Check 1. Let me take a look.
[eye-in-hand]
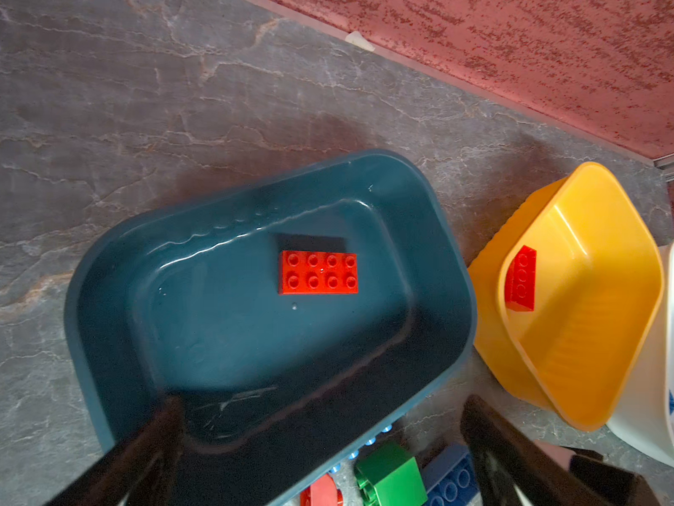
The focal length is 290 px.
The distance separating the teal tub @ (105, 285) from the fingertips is 0.142 m.
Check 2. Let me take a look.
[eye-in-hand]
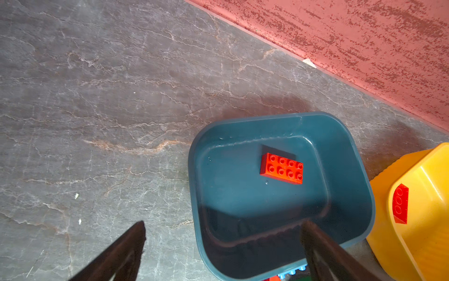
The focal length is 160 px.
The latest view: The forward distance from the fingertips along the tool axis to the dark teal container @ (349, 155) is 0.138 m.
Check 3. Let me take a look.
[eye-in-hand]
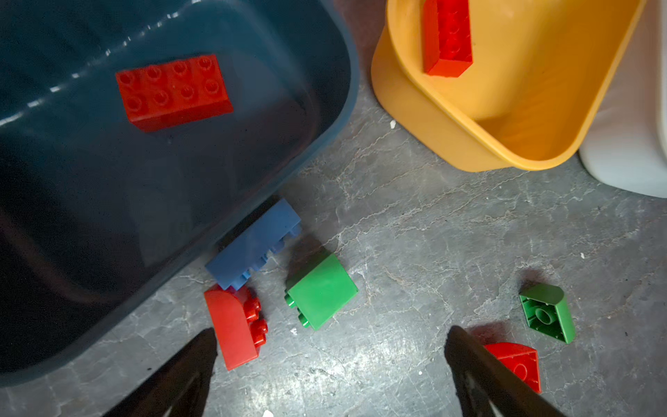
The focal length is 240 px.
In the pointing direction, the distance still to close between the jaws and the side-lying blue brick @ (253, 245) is 0.065 m.
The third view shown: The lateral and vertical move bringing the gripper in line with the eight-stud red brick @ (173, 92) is 0.104 m to the left and 0.081 m up.
